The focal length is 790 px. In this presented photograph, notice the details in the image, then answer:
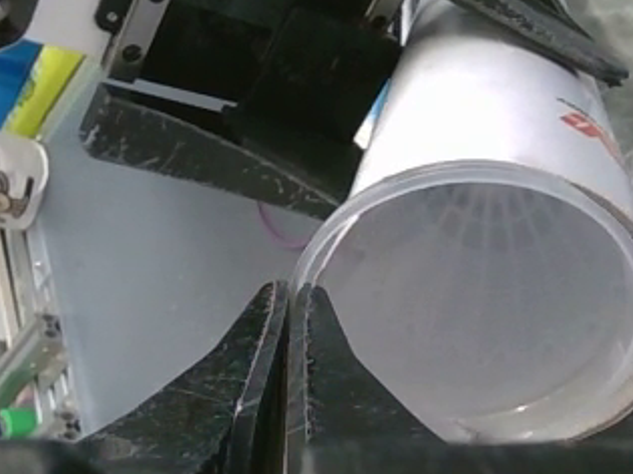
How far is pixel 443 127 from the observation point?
15.8 centimetres

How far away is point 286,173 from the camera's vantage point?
23.6 centimetres

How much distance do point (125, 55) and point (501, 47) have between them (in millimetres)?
110

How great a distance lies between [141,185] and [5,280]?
6.948ft

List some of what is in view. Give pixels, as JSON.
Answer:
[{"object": "clear cap", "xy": [487, 308]}]

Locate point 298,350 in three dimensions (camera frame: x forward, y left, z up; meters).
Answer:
(0.108, 0.002, -0.015)

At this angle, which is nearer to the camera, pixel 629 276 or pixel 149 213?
pixel 629 276

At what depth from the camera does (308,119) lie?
0.873 ft

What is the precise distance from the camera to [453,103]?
169 millimetres

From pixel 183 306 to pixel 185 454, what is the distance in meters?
0.64

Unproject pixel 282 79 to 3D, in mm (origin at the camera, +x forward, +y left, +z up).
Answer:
(254, 11, 51)

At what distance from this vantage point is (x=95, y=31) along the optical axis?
231mm

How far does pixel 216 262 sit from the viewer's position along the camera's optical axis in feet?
2.21

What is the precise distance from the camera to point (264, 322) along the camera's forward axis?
11.9 cm

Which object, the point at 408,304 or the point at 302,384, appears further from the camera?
the point at 408,304

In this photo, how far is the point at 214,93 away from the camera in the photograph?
254mm

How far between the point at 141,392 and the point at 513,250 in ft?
2.02

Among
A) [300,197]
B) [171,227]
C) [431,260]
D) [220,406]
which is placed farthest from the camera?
[171,227]
